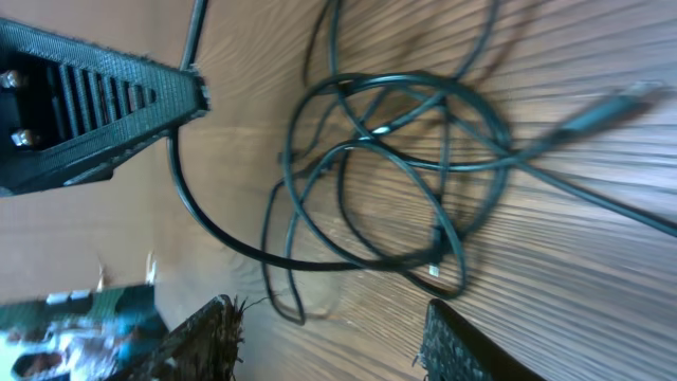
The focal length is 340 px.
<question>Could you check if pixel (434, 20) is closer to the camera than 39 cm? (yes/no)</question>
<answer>Yes.</answer>
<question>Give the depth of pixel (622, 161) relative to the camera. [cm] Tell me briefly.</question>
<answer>From the viewpoint of this photo, pixel (622, 161) is 13.7 cm away.</answer>
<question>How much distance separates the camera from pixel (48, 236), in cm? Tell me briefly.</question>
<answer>In camera coordinates, pixel (48, 236) has a depth of 73.9 cm.</answer>
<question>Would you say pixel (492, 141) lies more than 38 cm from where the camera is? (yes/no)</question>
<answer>No.</answer>
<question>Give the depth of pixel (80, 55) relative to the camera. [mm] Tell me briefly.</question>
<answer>In camera coordinates, pixel (80, 55) has a depth of 129 mm.</answer>
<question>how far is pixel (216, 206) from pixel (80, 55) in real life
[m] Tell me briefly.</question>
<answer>The actual distance between pixel (80, 55) and pixel (216, 206) is close to 0.387 m.</answer>
